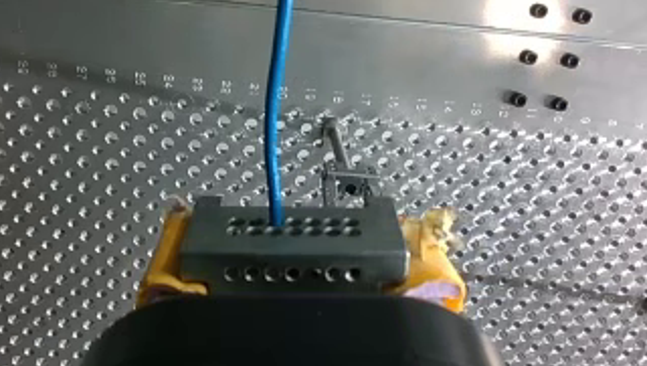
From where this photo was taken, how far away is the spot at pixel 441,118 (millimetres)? Roughly 445 mm.
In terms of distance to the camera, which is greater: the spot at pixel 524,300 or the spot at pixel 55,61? The spot at pixel 524,300.
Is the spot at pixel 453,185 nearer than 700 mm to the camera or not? Yep.
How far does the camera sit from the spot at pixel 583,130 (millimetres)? Roughly 455 mm.
